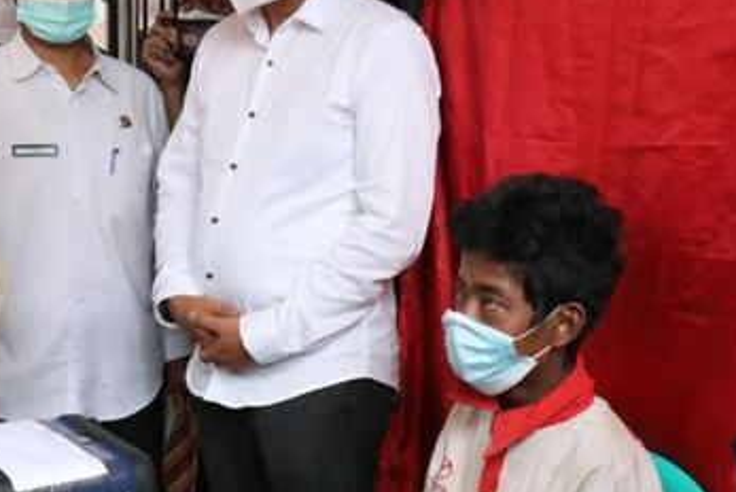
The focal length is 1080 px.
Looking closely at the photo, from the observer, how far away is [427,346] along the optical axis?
7.13 ft

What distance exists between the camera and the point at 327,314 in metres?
1.92

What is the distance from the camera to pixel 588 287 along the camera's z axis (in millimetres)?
1521

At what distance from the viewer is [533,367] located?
152 centimetres

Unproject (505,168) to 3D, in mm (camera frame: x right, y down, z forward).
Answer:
(253, -140, 2005)

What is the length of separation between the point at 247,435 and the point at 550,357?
30.0 inches

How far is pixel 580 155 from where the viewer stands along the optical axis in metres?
1.85

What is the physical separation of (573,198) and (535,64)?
452 millimetres

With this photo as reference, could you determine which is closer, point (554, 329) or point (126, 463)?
point (126, 463)

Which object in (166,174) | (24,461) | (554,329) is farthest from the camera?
(166,174)

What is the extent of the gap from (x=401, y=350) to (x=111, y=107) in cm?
83

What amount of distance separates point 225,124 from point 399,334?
0.54 metres

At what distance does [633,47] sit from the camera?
1747 millimetres

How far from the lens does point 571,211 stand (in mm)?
1550

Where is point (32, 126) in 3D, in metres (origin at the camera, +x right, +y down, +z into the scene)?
(-0.69, -0.24, 2.28)

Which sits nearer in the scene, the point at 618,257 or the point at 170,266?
the point at 618,257

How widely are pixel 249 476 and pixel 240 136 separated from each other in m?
0.66

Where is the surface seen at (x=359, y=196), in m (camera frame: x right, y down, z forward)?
(-0.01, -0.09, 1.98)

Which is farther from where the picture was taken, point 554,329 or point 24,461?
point 554,329

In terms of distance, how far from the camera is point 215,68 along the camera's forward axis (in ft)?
7.34

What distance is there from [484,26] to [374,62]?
24 centimetres

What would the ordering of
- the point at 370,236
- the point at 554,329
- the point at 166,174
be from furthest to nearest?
the point at 166,174, the point at 370,236, the point at 554,329

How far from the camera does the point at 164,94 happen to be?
2.67 m
